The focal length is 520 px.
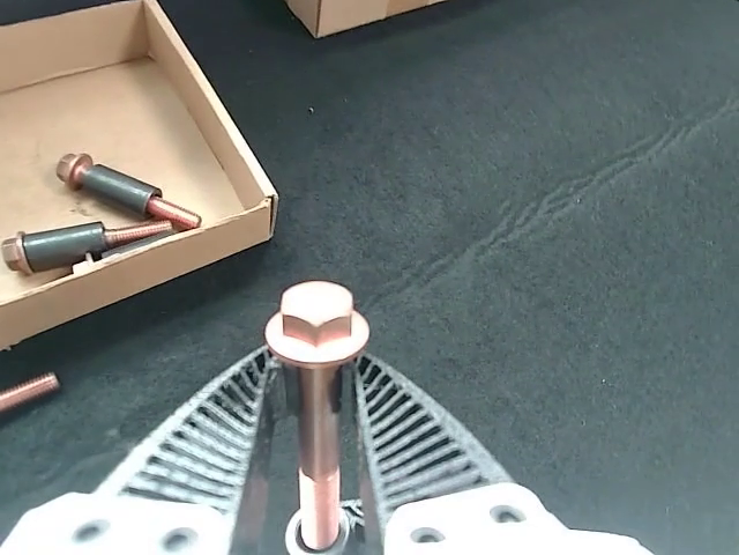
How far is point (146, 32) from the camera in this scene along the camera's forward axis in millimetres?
313

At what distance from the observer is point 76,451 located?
228 mm

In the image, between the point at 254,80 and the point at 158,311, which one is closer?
the point at 158,311

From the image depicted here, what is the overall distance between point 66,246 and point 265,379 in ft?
0.635

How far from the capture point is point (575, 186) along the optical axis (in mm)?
359

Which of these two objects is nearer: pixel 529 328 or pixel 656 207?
pixel 529 328

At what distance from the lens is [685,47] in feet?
1.514

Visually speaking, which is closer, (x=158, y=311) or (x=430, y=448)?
(x=430, y=448)

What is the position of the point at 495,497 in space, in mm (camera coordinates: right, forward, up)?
(18, 77, -32)

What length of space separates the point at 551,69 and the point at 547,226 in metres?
0.151

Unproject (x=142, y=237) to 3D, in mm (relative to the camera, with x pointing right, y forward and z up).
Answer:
(-114, 263, 20)

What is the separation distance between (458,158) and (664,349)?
17.3 centimetres

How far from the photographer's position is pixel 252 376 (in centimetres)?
11.0

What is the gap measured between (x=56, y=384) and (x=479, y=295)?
8.69 inches

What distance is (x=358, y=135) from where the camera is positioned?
0.342 metres

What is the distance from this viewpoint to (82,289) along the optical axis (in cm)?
22.4

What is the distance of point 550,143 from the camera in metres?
0.373

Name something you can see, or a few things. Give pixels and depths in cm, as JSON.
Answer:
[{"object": "copper bolt", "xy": [318, 326], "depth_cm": 10.3}, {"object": "cardboard box", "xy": [172, 260], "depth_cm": 24.7}]
